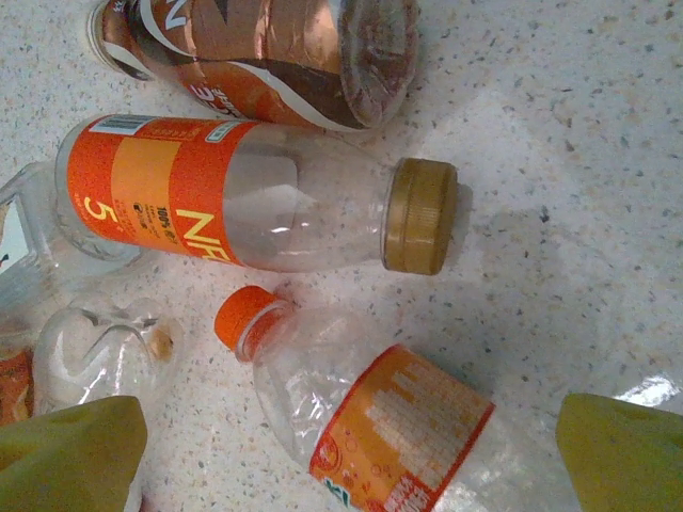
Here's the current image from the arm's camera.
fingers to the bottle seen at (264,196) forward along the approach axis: 6.9 centimetres
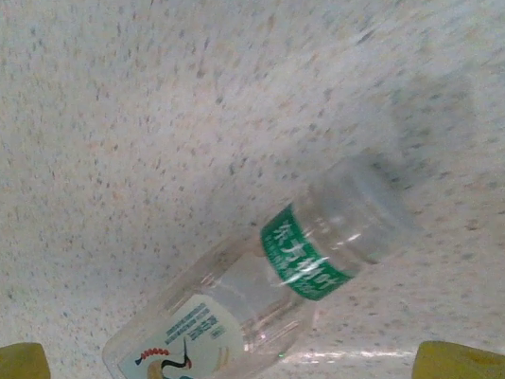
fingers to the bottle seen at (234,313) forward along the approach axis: 5.0 centimetres
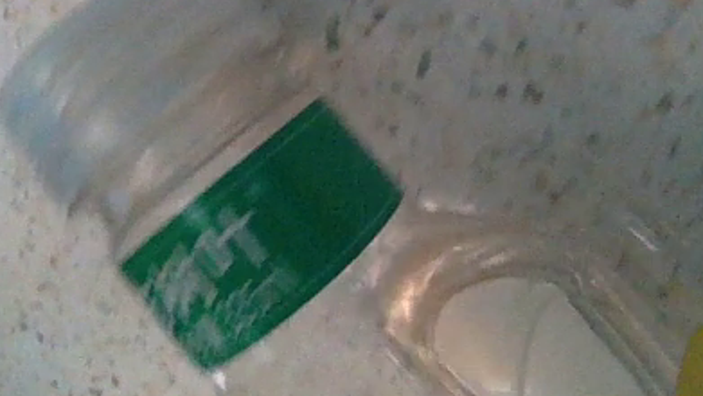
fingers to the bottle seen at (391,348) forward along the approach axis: 3.8 centimetres
